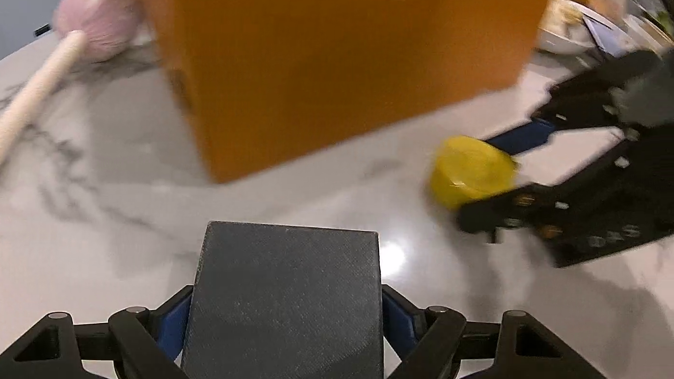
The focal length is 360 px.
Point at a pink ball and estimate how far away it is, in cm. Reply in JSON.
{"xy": [96, 15], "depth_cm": 23.8}
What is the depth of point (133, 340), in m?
0.08
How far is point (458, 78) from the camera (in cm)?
22.1
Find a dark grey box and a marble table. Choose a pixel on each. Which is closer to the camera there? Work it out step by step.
Dark grey box: pixel (289, 304), depth ≈ 11.8 cm
Marble table: pixel (96, 194), depth ≈ 19.8 cm
Compare the depths: 11.8 < 19.8
Closer: dark grey box
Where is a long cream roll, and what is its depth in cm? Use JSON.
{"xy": [5, 145], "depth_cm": 19.5}
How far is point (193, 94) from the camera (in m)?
0.15
